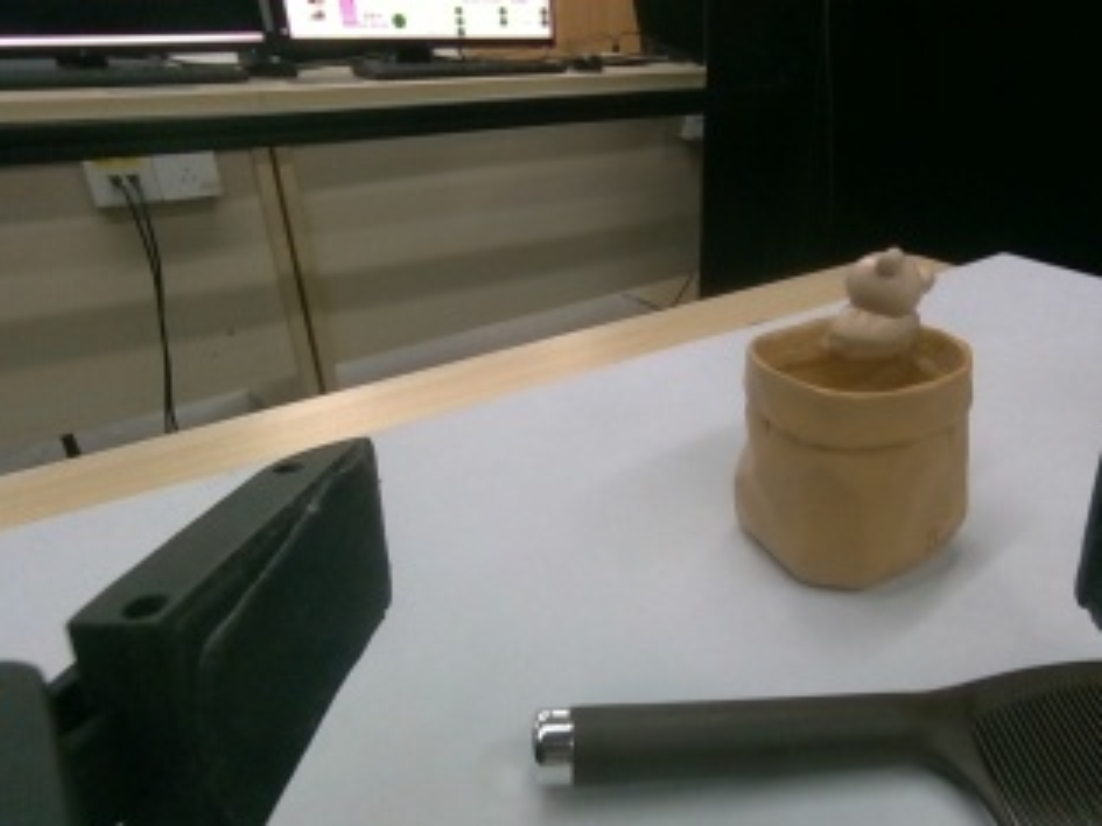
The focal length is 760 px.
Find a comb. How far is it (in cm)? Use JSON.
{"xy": [1082, 761], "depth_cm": 19.9}
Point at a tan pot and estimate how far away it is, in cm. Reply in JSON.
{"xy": [851, 467], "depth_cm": 23.9}
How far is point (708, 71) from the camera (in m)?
1.291
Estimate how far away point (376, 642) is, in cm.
24.2
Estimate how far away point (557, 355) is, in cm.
49.6
